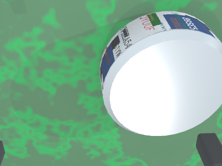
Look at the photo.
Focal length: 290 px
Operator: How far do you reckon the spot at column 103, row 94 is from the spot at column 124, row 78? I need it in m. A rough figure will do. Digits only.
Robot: 0.02
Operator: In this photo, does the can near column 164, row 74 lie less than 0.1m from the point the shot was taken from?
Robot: no
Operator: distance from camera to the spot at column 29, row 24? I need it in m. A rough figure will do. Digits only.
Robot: 0.18
